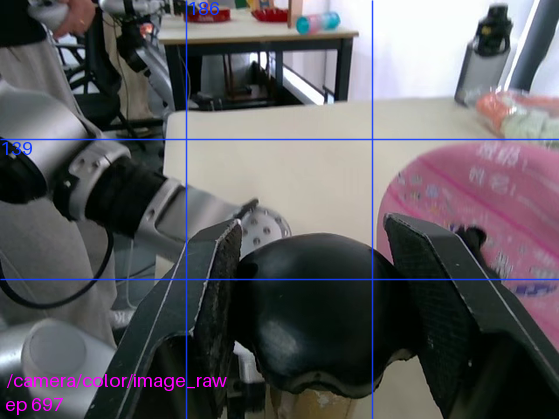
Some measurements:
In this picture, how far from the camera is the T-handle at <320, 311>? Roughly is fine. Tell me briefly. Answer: Close to 7 cm.
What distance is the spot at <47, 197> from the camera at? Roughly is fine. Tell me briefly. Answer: Somewhere near 25 cm.
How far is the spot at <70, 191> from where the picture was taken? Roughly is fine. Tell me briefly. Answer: Roughly 25 cm from the viewpoint.
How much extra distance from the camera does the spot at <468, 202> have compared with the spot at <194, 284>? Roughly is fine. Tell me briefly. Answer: The spot at <468, 202> is farther by 19 cm.
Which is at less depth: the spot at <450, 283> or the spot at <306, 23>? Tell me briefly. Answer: That would be the spot at <450, 283>.
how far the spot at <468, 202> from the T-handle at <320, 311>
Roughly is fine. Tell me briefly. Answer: 23 cm
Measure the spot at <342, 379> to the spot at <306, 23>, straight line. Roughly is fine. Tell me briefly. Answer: ~148 cm
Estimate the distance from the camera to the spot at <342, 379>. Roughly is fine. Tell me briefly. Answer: Depth: 6 cm.
